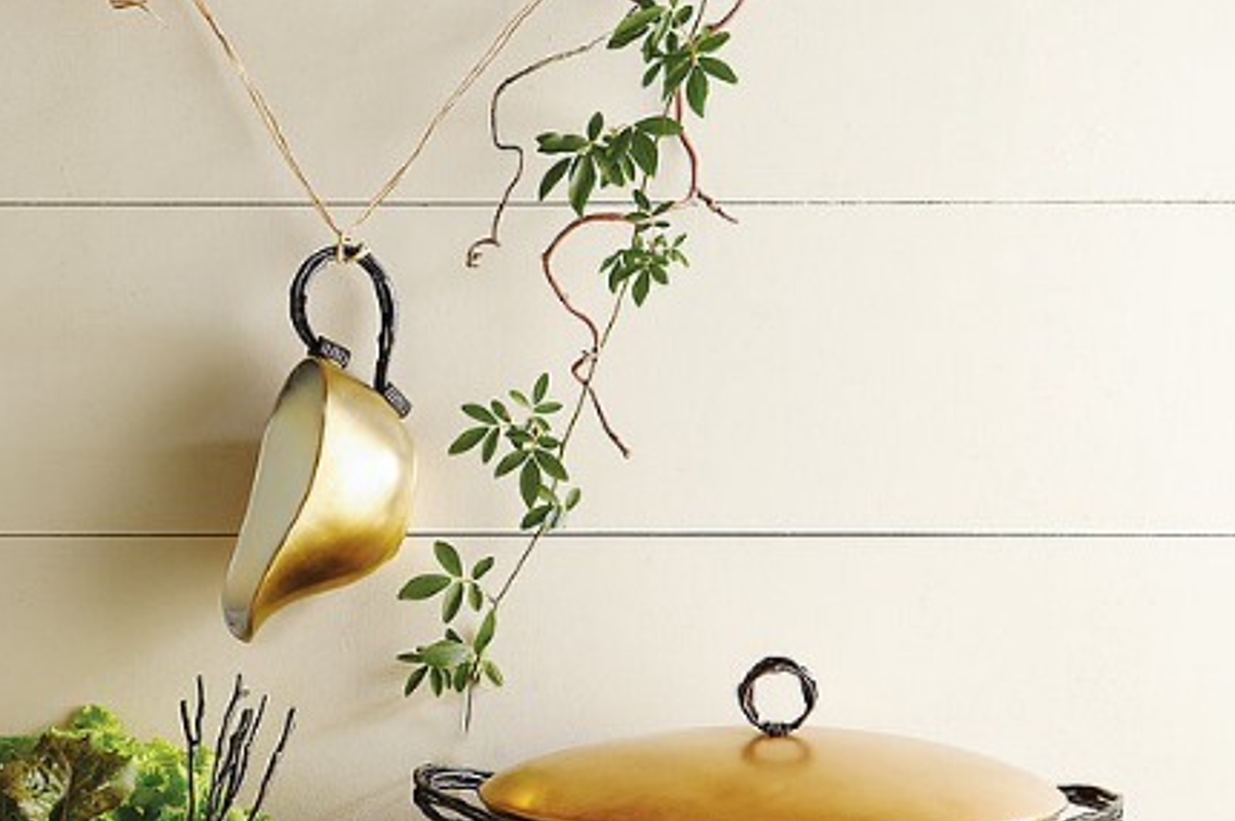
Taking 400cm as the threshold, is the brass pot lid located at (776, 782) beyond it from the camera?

No

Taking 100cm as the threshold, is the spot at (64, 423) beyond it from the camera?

Yes

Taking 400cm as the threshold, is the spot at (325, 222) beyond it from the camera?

No

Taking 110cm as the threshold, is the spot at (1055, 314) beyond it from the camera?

Yes

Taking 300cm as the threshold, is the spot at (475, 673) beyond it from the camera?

No

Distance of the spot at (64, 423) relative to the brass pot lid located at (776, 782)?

Approx. 527mm

